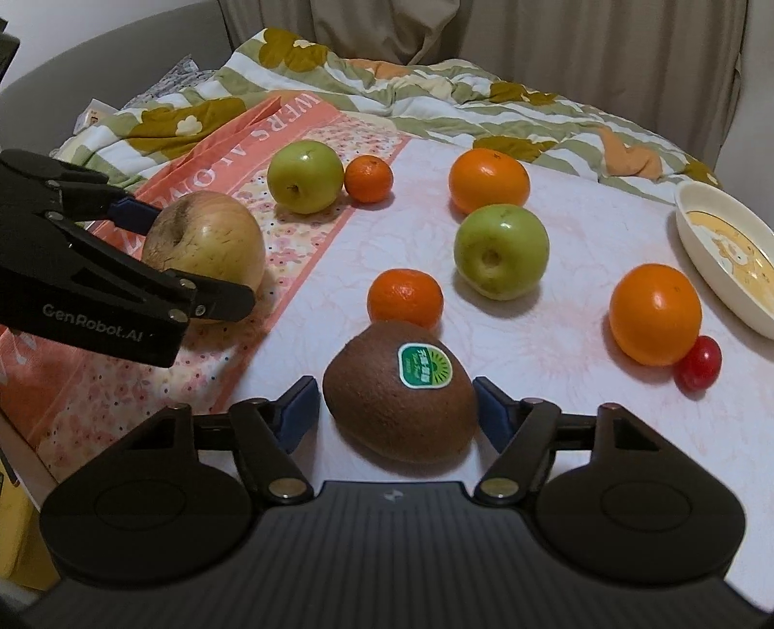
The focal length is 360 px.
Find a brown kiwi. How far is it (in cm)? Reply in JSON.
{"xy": [407, 424], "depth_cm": 12.3}
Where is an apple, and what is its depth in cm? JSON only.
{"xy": [501, 243], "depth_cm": 17.6}
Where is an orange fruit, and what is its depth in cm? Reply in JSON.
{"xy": [654, 315], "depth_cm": 14.8}
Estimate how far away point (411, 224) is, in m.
0.249
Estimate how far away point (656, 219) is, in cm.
26.7
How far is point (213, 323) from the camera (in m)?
0.192
